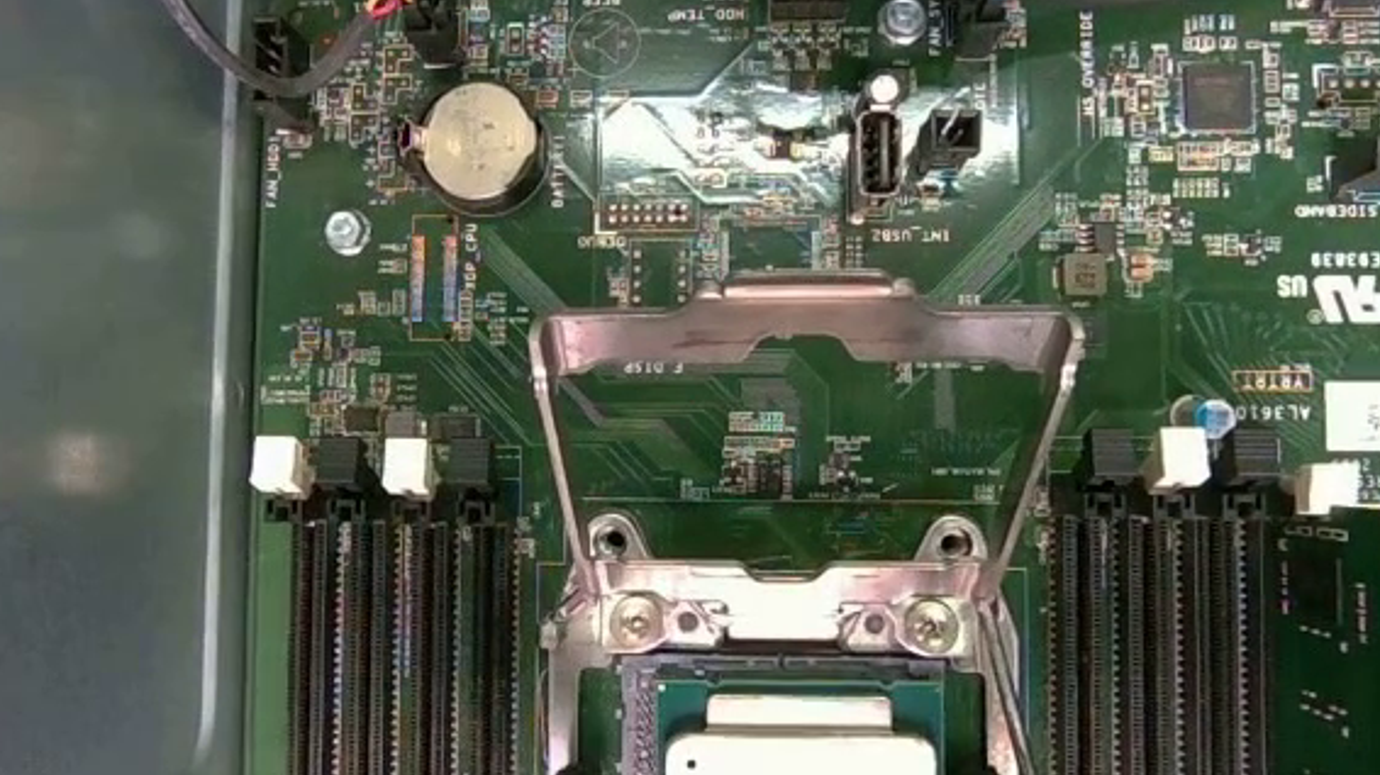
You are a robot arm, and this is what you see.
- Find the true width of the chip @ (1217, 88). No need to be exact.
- 1 centimetre or so.
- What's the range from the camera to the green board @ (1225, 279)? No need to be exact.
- Roughly 16 centimetres.
